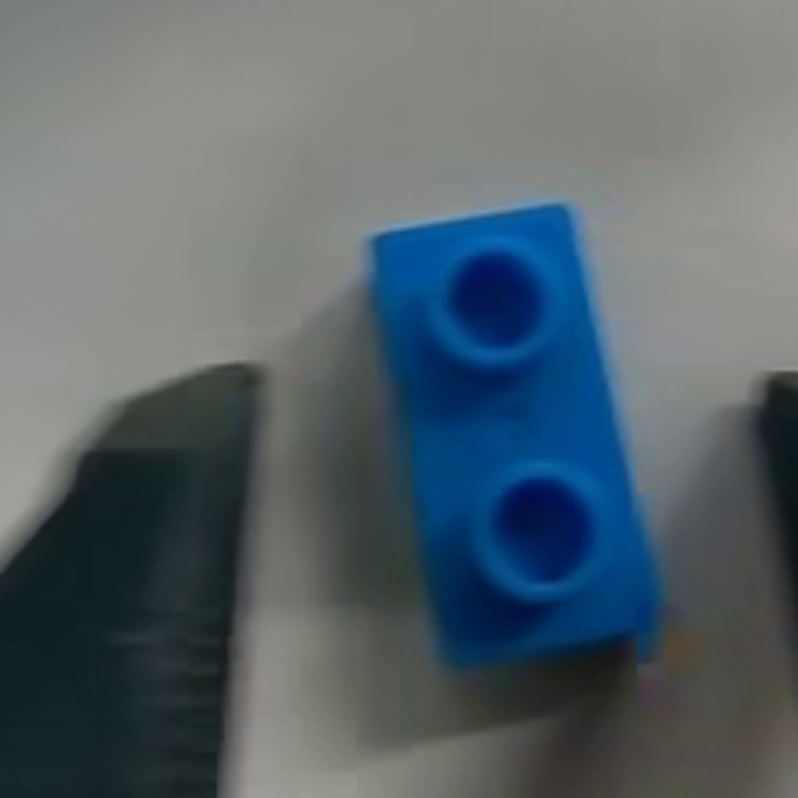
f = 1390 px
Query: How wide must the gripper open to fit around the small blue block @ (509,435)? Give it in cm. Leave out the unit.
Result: 1.5
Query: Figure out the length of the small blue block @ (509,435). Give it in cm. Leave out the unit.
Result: 3.2
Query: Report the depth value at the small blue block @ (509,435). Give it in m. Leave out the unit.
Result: 0.098
